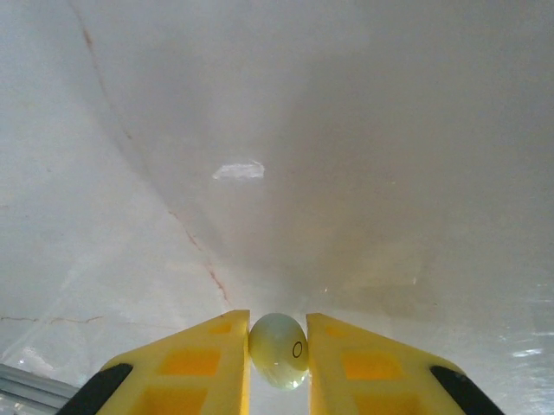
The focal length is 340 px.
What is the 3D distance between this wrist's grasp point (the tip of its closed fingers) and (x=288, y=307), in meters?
0.012

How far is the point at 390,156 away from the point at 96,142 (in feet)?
0.250

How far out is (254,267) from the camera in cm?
10.0

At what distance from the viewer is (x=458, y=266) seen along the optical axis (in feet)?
0.255

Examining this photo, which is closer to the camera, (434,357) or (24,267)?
(434,357)

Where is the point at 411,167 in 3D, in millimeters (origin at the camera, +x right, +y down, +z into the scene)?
(27, -8, 68)

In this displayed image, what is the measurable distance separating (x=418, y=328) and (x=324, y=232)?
0.039 meters

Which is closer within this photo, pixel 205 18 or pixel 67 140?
pixel 205 18

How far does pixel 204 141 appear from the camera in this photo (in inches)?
3.17

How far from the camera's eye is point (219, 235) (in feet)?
0.319

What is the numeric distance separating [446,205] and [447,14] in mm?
36

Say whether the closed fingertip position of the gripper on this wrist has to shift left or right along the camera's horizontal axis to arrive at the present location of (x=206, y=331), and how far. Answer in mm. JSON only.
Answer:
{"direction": "left", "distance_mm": 17}

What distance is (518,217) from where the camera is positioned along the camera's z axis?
67mm

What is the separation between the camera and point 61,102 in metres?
0.088

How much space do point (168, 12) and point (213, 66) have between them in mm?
13

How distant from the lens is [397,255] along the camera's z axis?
0.081 m

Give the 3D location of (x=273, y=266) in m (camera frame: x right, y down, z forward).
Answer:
(0.000, 0.017, 0.097)

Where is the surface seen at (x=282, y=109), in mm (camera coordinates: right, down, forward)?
(2, -20, 70)

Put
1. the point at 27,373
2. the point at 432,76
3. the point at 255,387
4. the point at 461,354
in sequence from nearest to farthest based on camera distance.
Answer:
the point at 432,76
the point at 461,354
the point at 255,387
the point at 27,373

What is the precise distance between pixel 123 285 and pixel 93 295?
2.3 cm

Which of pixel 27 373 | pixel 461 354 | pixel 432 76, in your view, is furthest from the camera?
pixel 27 373

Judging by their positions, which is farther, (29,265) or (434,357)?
(29,265)

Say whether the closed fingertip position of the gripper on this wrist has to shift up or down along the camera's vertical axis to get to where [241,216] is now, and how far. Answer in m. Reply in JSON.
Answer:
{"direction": "up", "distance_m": 0.031}

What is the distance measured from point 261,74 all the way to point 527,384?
10.6 centimetres

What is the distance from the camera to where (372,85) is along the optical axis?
0.203ft

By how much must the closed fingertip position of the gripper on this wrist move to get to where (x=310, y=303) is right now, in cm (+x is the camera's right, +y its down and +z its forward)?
(0.9, -0.5, 0.8)

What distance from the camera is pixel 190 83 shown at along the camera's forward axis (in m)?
0.073
